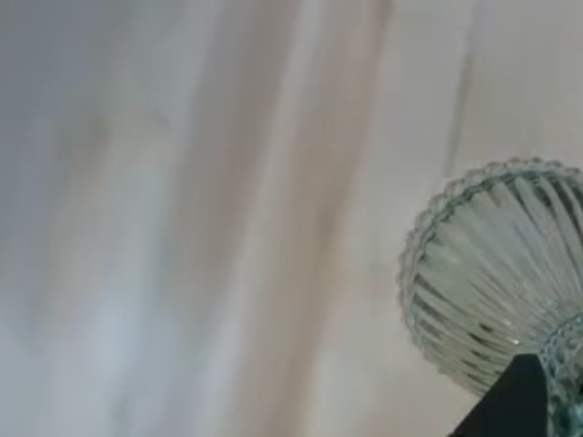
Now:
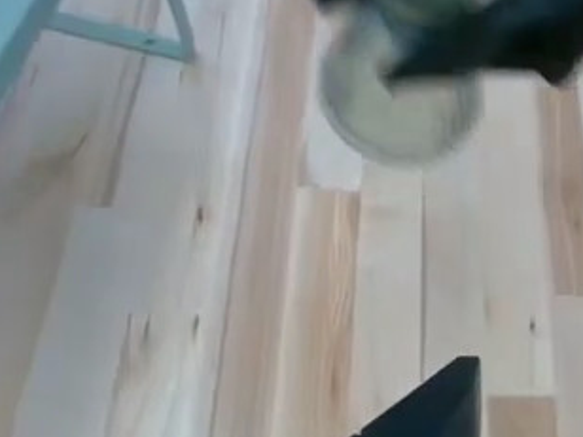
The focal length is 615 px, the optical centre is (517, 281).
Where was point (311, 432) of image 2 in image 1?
[288, 276]
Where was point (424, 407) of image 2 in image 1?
on the gripper
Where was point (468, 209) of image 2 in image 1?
[530, 34]
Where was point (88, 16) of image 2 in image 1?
out of view
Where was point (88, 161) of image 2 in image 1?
out of view
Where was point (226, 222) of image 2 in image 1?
out of view
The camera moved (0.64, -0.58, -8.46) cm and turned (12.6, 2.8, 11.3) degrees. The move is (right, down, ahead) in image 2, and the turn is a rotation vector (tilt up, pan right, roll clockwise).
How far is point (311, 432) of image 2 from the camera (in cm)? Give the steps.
Match in image 1: (288, 276)
Lens distortion: small
With the camera's turn undone = (288, 276) rotated by (-12.6, -2.8, -11.3) degrees = (263, 465)
Shift in x = 263 - 311 = -48 px
Pixels from centre = 263 - 517 = -254 px
Depth = (focal length * move right - pixels from centre * move ahead) / shift = (615 * 0.64 - (-254) * (-8.46)) / (-48) = (393.6 - 2148.84) / (-48) = -1755.24 / (-48) = 36.6 cm
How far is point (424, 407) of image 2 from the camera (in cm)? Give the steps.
Match in image 1: it moves with the camera, so can't triangulate
Estimated depth ≈ 8.3 cm
